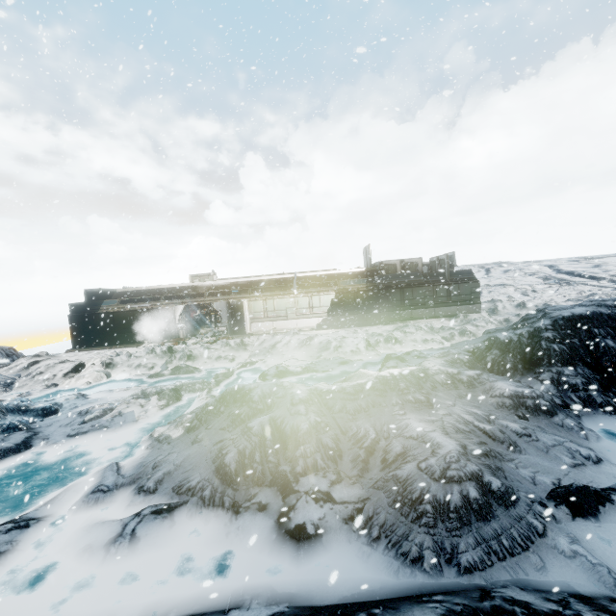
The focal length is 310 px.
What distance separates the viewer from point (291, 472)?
260 inches

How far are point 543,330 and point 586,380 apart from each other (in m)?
2.64

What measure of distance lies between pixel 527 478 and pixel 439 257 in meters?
21.7

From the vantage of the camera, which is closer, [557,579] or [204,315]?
[557,579]

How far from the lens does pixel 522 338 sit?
12336 millimetres

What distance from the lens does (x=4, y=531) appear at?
19.7 feet

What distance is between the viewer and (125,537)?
577 cm

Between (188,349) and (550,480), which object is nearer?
(550,480)

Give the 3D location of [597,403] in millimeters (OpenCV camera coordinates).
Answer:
(8650, 2864, 9211)

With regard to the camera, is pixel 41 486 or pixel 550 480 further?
pixel 41 486

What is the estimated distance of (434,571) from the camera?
4.63 metres

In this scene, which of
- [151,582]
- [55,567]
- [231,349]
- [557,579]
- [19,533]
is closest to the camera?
[557,579]

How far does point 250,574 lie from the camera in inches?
201

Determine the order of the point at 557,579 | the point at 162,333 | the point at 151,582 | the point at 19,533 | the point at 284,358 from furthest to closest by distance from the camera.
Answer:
the point at 162,333 → the point at 284,358 → the point at 19,533 → the point at 151,582 → the point at 557,579

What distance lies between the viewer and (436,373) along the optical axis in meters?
10.1

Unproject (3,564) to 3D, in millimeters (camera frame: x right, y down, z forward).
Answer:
(-5471, 4606, 5531)

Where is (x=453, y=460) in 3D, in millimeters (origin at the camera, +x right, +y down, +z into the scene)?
(2785, 2914, 5883)

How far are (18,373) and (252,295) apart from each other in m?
15.5

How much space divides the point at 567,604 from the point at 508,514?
1.48 metres

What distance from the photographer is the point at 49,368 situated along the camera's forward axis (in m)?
18.9

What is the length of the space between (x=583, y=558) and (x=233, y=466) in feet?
20.6

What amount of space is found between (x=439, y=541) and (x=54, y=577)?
6598 mm

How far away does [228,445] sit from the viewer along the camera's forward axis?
7715 mm
